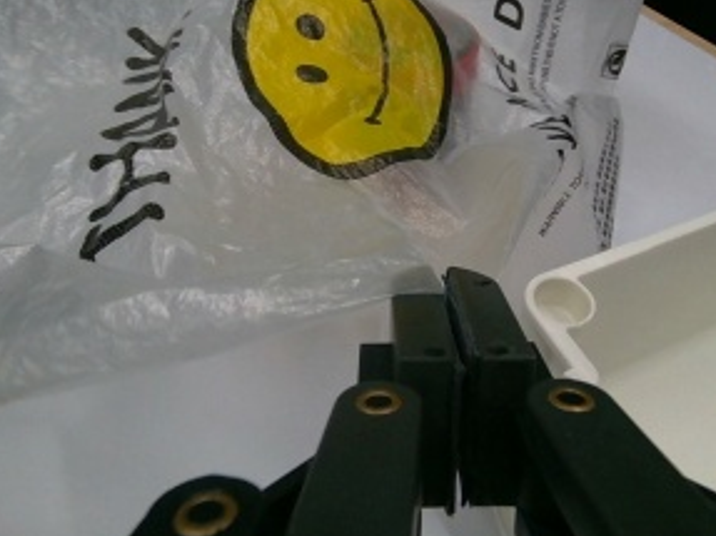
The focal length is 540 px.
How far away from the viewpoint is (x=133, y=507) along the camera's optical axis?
0.633 feet

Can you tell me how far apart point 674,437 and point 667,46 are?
32.0cm

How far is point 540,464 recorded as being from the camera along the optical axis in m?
0.063

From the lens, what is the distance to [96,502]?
194 millimetres

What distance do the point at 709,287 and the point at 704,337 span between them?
0.142ft

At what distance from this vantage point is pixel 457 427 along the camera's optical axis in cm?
8.0

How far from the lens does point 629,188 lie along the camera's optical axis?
29.3 centimetres

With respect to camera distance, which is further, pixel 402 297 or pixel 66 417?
pixel 66 417

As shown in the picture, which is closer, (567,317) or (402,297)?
(402,297)

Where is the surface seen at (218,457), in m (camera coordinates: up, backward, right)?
(-0.070, -0.203, -0.051)

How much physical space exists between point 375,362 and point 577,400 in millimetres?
35

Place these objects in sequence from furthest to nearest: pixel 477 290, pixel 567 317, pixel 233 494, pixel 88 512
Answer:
pixel 88 512, pixel 567 317, pixel 477 290, pixel 233 494

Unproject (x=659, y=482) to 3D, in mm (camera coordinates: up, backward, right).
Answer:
(-22, -53, 31)

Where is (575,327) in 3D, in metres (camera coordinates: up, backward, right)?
(-0.016, -0.140, 0.058)

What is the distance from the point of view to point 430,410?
0.257 ft

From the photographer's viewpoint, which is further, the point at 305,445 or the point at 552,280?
the point at 305,445

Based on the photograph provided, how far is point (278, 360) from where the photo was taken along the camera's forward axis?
0.753ft

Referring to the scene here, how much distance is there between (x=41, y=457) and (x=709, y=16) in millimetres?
1717

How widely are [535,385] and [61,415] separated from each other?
0.667 feet

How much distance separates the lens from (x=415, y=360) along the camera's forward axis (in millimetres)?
79

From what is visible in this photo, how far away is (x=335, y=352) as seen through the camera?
231mm

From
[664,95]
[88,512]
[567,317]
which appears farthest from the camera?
[664,95]
